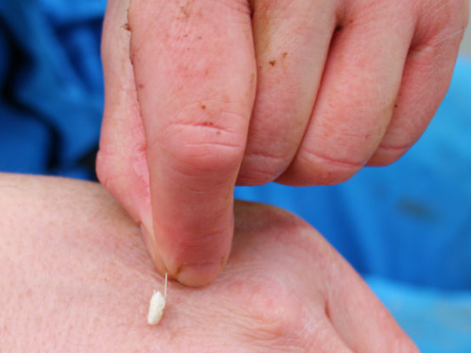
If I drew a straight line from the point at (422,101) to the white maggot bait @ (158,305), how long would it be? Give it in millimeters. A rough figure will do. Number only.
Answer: 79
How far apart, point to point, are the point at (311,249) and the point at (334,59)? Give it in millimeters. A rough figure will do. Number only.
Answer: 55
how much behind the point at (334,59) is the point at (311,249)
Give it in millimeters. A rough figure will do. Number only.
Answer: 37
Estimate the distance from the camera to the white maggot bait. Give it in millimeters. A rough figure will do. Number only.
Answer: 186
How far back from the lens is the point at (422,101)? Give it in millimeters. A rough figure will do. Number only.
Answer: 181
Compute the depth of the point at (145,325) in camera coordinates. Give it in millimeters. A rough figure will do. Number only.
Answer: 188
